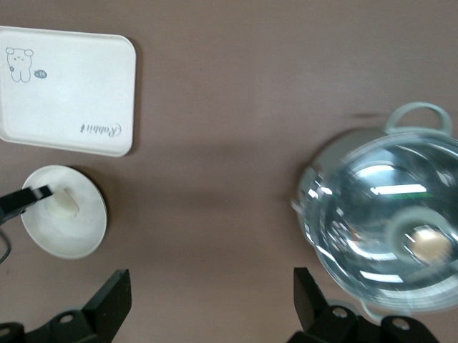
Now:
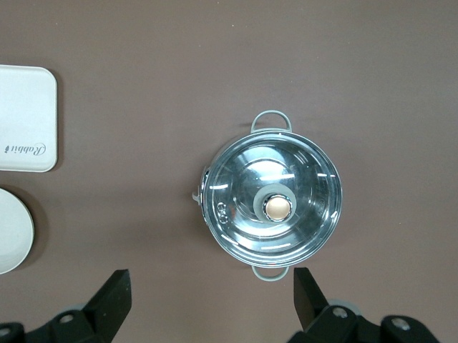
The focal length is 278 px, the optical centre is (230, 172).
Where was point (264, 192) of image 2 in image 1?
[407, 219]
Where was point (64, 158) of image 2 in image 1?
[140, 142]
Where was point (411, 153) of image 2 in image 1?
out of view
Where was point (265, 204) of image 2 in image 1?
[408, 237]
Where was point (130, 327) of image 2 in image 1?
[199, 329]
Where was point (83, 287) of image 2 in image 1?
[153, 281]
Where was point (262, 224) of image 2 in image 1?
[374, 246]
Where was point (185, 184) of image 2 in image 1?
[276, 183]
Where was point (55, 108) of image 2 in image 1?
[133, 84]
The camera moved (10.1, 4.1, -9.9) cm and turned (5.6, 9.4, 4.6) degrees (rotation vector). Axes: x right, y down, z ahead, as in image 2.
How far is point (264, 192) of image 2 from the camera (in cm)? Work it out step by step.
In image 1: (407, 219)
Lens distortion: small
Without the rotation = (407, 219) rotated by (-5.6, -9.4, -4.6) degrees = (355, 230)
Parallax in x = 355 - 264 = 91 px
Pixels from centre = 355 - 230 = 125 px
Depth = (focal length * move right - pixels from centre * move ahead) / parallax = (278 * 10.1 - 125 * (-9.9)) / 91 = (2807.8 - (-1237.5)) / 91 = 4045.3 / 91 = 44.5 cm
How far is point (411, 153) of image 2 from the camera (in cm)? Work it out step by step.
In image 1: out of view, so can't triangulate
Estimated depth ≈ 60.3 cm
